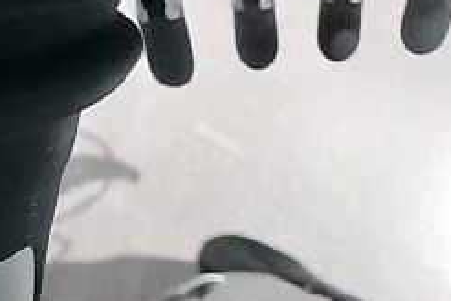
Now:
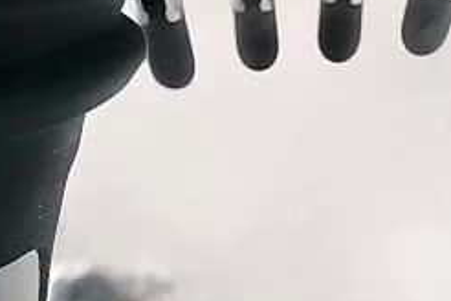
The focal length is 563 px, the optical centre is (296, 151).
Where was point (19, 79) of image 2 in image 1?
on the gripper
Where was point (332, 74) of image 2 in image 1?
out of view
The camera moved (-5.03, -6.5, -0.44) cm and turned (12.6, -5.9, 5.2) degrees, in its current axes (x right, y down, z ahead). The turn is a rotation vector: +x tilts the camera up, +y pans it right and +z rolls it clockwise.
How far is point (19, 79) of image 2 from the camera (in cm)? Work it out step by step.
Match in image 1: it moves with the camera, so can't triangulate
Depth by eye ≈ 5.2 cm
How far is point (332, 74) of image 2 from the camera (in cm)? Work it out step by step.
Match in image 1: out of view, so can't triangulate
Depth by eye ≈ 65.1 cm
